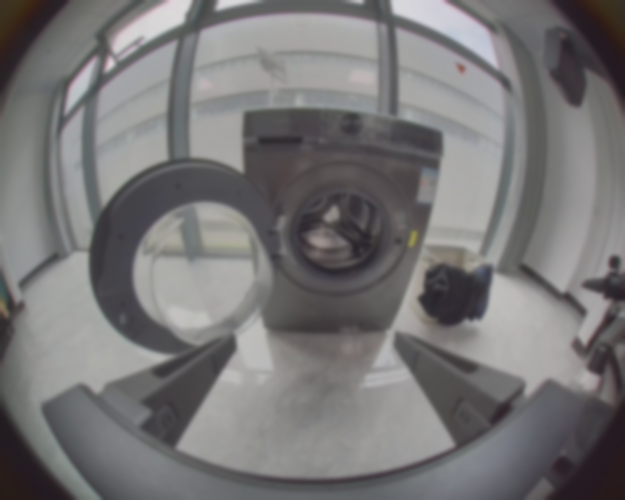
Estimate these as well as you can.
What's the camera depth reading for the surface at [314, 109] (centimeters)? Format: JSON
{"result_cm": 36.4}
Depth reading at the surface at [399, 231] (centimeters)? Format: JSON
{"result_cm": 51.2}
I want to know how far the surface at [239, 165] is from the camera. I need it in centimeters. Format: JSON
{"result_cm": 108.6}
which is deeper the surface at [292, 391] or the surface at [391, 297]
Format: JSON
{"result": "surface at [391, 297]"}
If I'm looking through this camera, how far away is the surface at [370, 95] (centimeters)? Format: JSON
{"result_cm": 87.7}
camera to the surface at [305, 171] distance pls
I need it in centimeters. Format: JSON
{"result_cm": 43.7}
